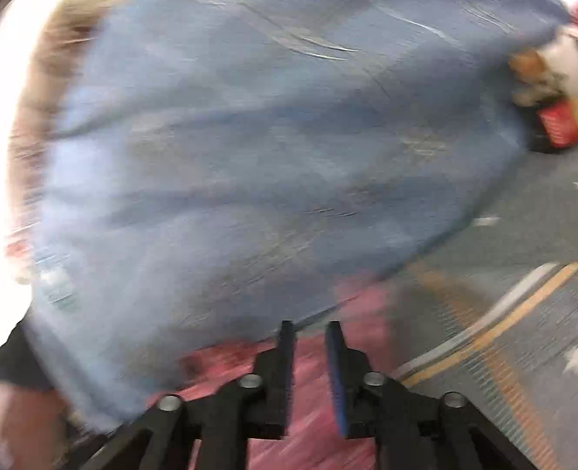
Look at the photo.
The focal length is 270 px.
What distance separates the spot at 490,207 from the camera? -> ~161 mm.
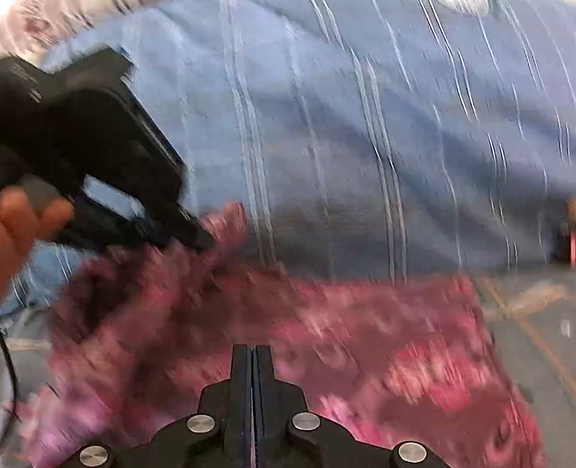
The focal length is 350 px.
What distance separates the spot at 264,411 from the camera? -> ~82 mm.
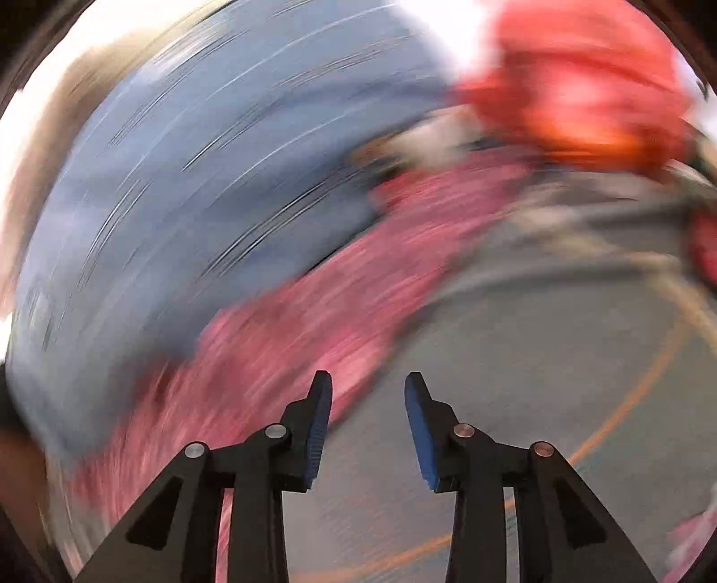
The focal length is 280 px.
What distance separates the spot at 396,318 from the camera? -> ~184 mm.
